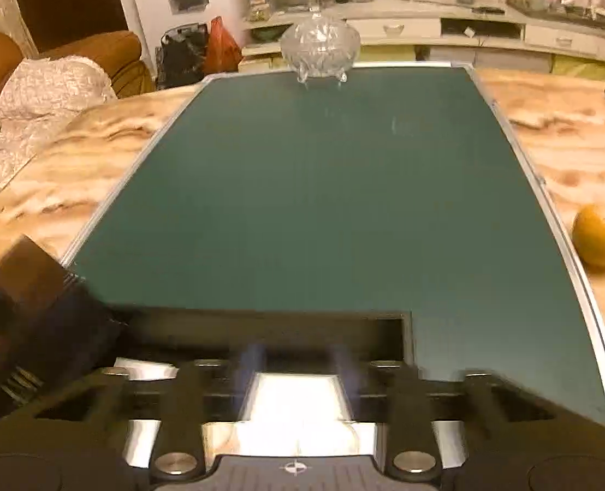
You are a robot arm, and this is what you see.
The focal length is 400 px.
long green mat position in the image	<327, 199>
